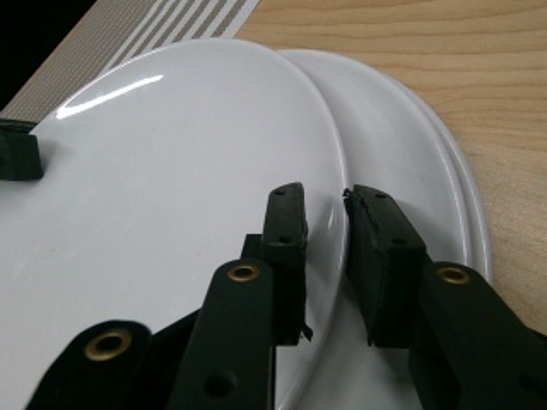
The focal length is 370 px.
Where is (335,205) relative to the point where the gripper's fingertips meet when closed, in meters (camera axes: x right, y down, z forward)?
(0.001, -0.006, -0.012)

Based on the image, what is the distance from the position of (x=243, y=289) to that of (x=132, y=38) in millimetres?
325

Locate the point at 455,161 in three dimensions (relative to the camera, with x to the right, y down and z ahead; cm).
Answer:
(4.9, -1.2, 9.7)

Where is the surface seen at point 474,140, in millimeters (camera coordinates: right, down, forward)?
(68, -22, 121)

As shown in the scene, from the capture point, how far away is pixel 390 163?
0.340 ft

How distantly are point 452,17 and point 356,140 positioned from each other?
87 mm

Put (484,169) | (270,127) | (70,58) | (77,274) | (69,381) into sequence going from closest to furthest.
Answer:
(69,381) < (484,169) < (270,127) < (77,274) < (70,58)

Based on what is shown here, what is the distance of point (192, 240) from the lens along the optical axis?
0.161 m

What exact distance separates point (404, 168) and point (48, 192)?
0.589ft

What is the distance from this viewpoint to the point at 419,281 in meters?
0.072

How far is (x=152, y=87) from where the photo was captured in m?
0.192

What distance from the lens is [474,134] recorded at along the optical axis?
4.80 inches

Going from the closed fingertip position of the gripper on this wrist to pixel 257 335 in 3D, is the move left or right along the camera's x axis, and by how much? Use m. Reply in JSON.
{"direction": "left", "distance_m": 0.018}

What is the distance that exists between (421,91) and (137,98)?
0.138 metres

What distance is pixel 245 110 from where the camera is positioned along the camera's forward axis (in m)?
0.163

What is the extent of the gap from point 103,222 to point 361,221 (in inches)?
5.66

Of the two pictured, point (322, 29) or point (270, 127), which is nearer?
point (270, 127)

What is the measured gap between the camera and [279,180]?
5.46 inches

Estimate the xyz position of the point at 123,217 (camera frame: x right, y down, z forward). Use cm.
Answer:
(-7.1, 0.6, 18.2)

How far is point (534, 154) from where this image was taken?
108 mm

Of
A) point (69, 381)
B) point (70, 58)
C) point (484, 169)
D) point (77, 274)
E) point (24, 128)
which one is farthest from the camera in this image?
point (70, 58)

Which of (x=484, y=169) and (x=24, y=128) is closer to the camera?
(x=484, y=169)

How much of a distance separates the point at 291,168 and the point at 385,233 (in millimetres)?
61

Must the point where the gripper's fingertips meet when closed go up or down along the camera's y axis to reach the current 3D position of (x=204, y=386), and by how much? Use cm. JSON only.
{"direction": "down", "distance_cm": 1.7}

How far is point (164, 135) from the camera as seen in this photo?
0.185 meters

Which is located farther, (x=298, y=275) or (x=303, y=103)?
(x=303, y=103)

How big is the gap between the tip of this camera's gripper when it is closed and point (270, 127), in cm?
5.5
